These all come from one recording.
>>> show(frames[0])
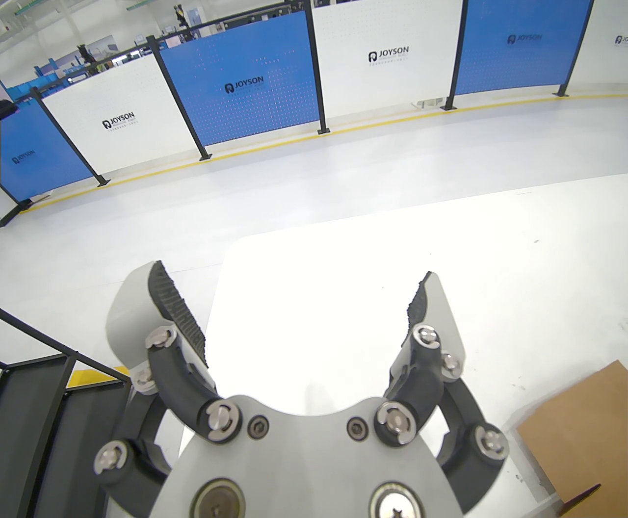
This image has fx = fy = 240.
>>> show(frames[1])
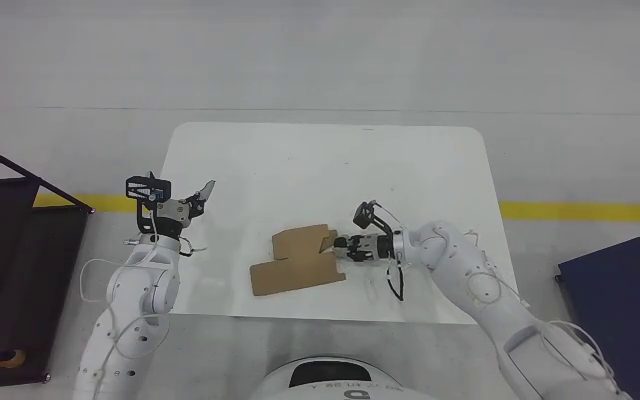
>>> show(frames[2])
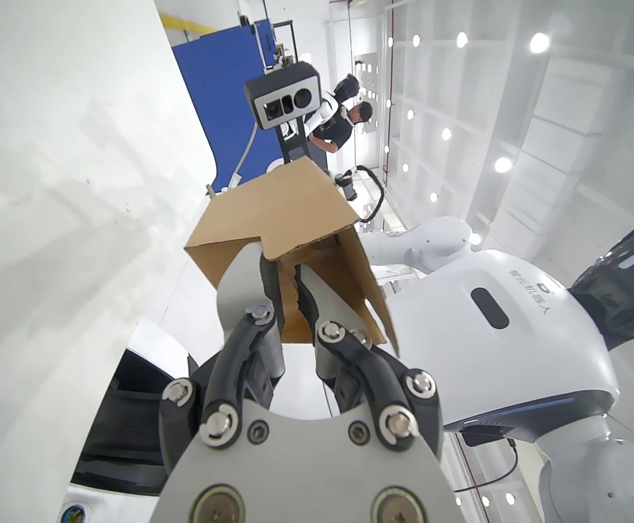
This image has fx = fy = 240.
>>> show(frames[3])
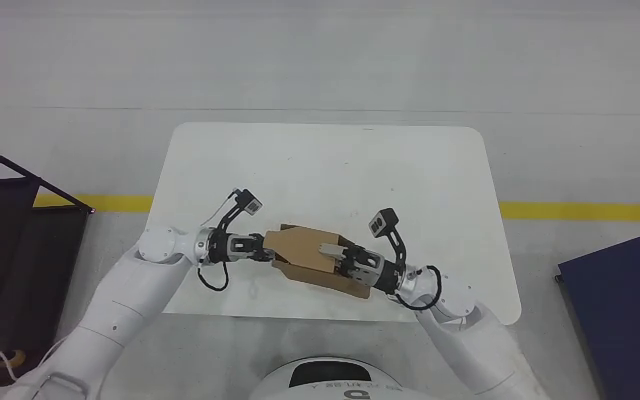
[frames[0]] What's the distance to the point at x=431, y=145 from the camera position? Looks like 205.6 cm.
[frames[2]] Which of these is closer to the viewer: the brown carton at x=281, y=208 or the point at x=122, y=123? The brown carton at x=281, y=208 is nearer.
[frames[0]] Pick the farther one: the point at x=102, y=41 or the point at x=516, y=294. The point at x=102, y=41, it's more distant.
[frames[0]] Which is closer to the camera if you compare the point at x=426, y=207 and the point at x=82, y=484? The point at x=426, y=207 is nearer the lens.
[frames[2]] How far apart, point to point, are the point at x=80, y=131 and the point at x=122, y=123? ~7.7 cm
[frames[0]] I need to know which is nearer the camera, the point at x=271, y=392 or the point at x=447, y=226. The point at x=271, y=392 is closer to the camera.
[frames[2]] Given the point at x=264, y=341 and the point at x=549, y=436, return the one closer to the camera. It's the point at x=264, y=341.
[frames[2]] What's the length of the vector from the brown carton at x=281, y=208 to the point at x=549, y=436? Around 45.2 cm.
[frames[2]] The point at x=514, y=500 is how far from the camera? 360.4 cm from the camera.
